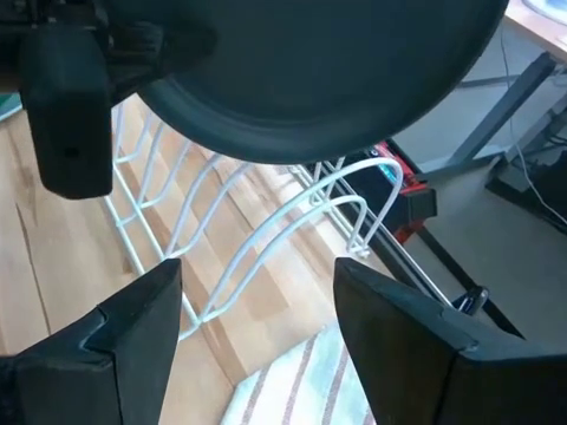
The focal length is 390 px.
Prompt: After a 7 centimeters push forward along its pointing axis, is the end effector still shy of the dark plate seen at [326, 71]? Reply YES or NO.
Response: YES

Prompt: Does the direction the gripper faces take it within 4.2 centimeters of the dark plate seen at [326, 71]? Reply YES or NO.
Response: NO

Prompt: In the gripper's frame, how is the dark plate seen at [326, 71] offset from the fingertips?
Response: 4.5 centimeters right; 5.3 centimeters up; 15.2 centimeters forward

